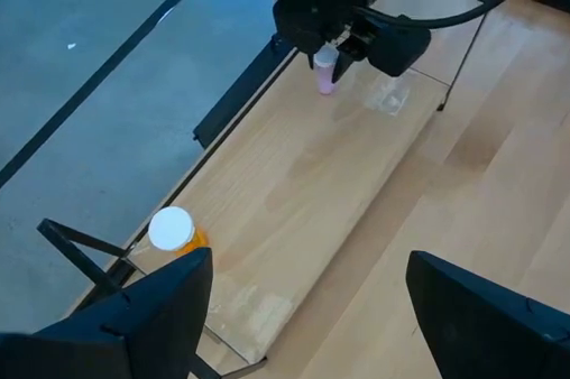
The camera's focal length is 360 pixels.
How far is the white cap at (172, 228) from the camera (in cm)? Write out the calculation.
Real size ~ 4.8 cm
Edge pixels: (148, 228), (194, 228)
Apparent size = 194 - 148 = 46 px
Depth = focal length * real size / apparent size = 360 * 4.8 / 46 = 37.6 cm
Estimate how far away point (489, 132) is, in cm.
47.2
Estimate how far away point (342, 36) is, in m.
0.376
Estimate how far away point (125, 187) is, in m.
1.500
